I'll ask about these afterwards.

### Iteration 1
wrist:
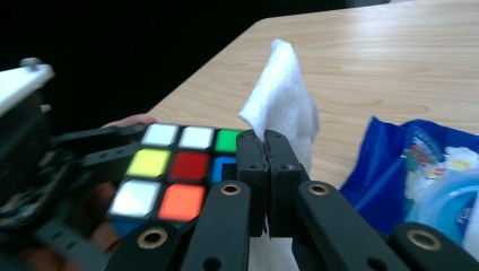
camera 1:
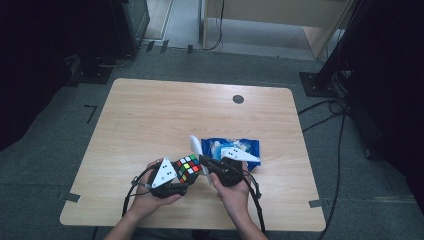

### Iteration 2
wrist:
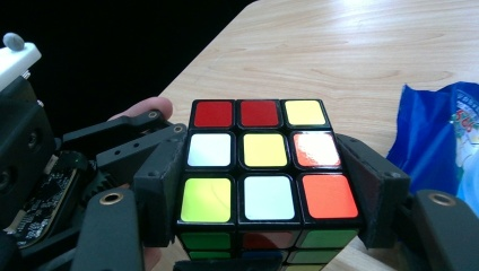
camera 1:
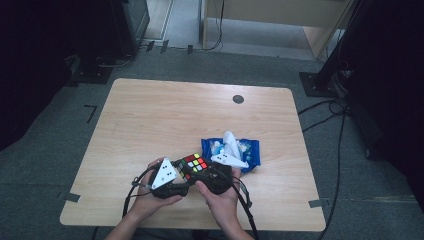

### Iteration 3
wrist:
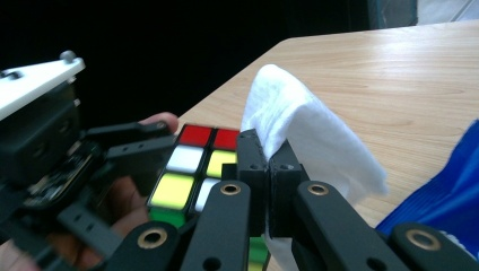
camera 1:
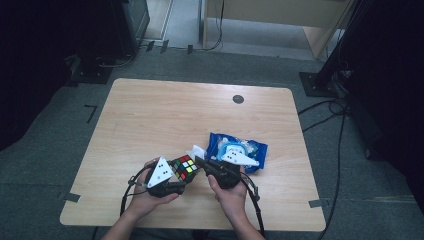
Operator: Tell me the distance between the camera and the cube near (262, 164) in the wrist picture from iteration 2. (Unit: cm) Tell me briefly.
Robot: 8.6 cm, roughly.
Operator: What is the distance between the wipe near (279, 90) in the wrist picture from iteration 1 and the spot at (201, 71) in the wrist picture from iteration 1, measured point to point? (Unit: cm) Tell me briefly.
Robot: roughly 43.5 cm
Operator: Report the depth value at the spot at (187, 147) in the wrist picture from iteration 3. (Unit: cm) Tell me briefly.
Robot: Depth: 13.0 cm.
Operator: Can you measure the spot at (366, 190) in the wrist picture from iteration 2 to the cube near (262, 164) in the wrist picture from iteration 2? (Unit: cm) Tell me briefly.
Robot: Around 3.3 cm.
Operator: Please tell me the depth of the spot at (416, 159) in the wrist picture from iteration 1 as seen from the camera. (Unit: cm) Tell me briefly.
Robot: About 16.3 cm from the camera.
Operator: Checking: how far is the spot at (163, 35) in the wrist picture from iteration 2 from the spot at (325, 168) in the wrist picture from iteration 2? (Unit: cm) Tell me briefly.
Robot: About 107.0 cm apart.
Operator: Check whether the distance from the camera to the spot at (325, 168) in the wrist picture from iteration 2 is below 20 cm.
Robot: yes
